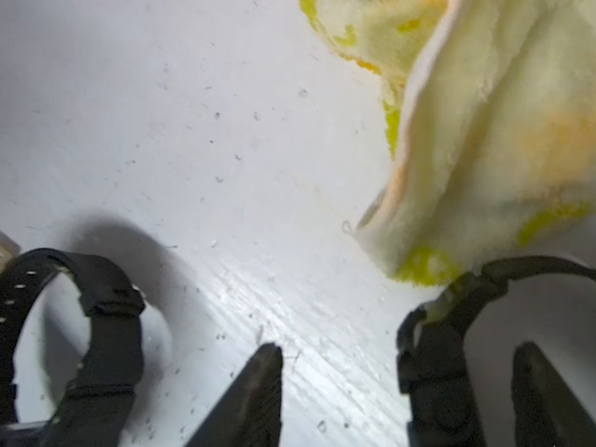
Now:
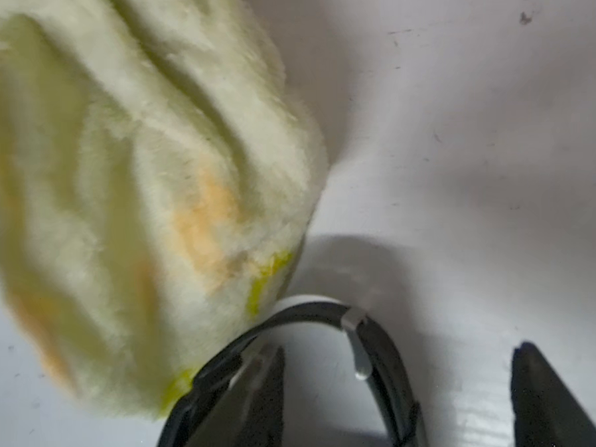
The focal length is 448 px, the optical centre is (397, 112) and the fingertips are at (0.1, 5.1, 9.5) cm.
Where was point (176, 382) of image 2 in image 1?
[425, 256]
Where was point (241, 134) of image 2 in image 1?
out of view
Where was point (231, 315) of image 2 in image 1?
[496, 228]
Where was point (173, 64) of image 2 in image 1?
out of view
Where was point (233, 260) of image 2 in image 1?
[568, 186]
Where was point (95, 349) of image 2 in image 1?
[418, 187]
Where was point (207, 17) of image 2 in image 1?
out of view
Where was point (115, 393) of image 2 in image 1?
[399, 236]
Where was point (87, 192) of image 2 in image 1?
[510, 41]
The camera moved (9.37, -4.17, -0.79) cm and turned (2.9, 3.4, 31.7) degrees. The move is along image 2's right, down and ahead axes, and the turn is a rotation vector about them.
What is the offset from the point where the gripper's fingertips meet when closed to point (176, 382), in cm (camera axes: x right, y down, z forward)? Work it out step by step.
Match in image 1: (425, 256)
Lens distortion: small
Without the rotation = (425, 256) rotated by (-2.9, -3.4, -31.7) degrees = (478, 250)
Shift in x = 478 - 176 = 302 px
Pixels from centre = 478 - 397 = 81 px
Depth = (focal length * move right - pixels from centre * move ahead) / shift = (448 * 9.37 - 81 * (-0.79)) / 302 = (4197.76 - (-63.99)) / 302 = 4261.75 / 302 = 14.1 cm
Right of the camera: about -7.0 cm
Down from the camera: about 7.9 cm
Offset = (right, down, depth) - fingertips = (-7.0, 7.9, 14.1) - (0.1, 5.1, 9.5) = (-7.1, 2.8, 4.6) cm
Between the fingers? no
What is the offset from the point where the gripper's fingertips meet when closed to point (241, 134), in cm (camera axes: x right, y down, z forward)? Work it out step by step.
Match in image 1: out of view, so can't triangulate
Estimated depth: about 12.6 cm
Right of the camera = (x - centre x) * depth / focal length = (241 - 397) * 12.6 / 448 = -4.4 cm
Down from the camera = (y - centre y) * depth / focal length = (134 - 112) * 12.6 / 448 = 0.6 cm
Offset = (right, down, depth) - fingertips = (-4.4, 0.6, 12.6) - (0.1, 5.1, 9.5) = (-4.5, -4.5, 3.1) cm
Between the fingers? no
